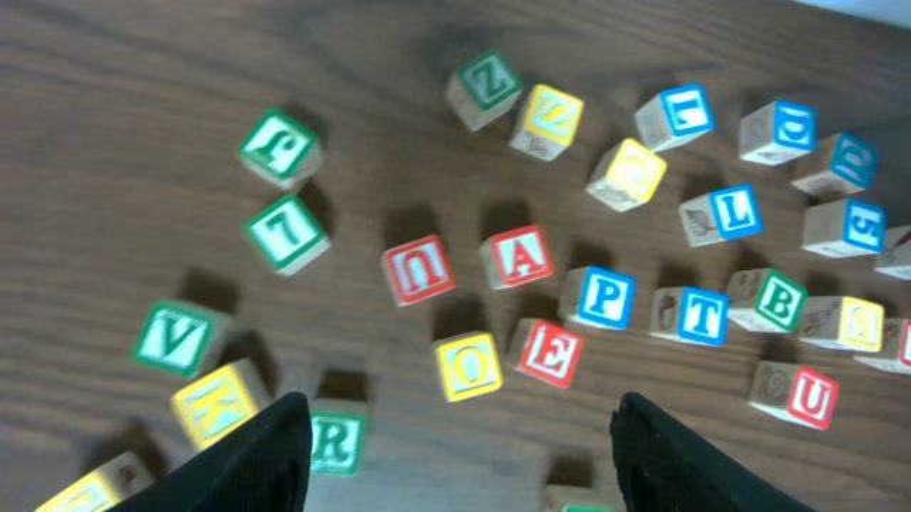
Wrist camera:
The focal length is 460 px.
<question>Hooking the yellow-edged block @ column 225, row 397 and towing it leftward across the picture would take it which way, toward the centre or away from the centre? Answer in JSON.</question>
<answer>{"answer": "away from the centre"}</answer>
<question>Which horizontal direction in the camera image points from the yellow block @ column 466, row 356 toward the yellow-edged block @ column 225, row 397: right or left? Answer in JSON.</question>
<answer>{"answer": "left"}</answer>
